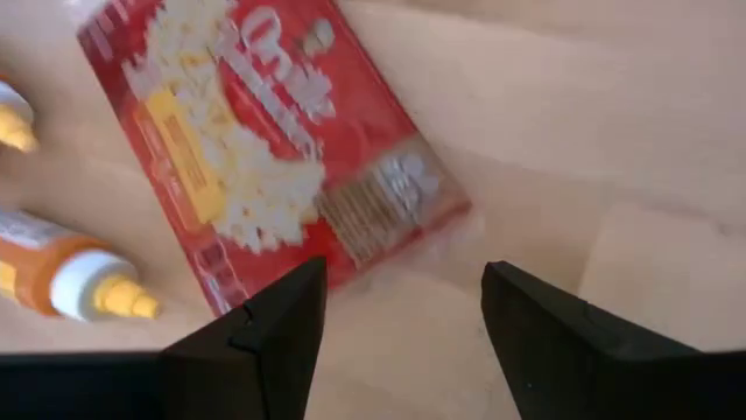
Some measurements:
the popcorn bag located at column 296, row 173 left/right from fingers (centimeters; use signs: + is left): 3.7
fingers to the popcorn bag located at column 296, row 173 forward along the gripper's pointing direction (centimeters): 3.5
